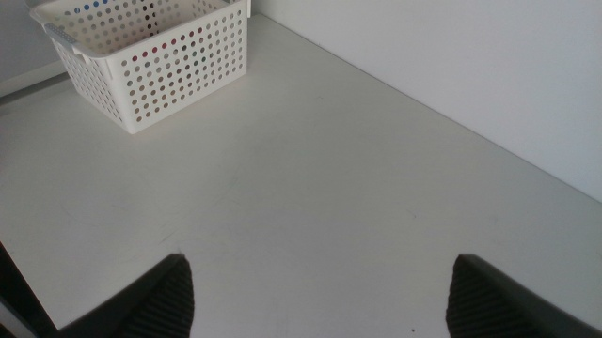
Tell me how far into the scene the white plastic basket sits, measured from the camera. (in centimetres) Approx. 54.8 centimeters.
